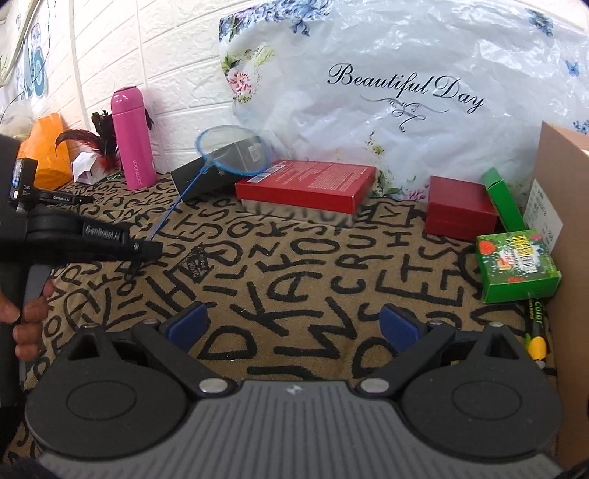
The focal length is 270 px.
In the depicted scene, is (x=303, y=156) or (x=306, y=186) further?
(x=303, y=156)

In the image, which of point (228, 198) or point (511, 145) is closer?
point (511, 145)

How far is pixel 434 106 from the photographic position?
0.797 feet

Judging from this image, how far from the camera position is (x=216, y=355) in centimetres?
16.8

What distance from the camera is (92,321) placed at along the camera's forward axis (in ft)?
0.634

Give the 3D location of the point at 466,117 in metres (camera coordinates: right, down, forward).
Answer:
(0.182, -0.133, 0.231)

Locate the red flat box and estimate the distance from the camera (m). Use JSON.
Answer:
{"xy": [306, 182], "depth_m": 0.287}

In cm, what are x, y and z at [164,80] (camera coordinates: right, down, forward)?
(-23.7, -29.0, 39.1)

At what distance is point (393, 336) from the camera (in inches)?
4.39

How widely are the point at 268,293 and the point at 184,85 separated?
389mm

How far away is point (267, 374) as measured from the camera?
0.153m

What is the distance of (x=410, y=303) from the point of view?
18.2 centimetres

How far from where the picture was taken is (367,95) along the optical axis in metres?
0.273

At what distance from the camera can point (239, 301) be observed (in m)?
0.205

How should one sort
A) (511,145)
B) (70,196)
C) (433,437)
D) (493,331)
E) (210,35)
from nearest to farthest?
(433,437)
(493,331)
(511,145)
(210,35)
(70,196)

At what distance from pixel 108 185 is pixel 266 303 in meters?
0.515

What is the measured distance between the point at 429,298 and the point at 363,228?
10.5 cm
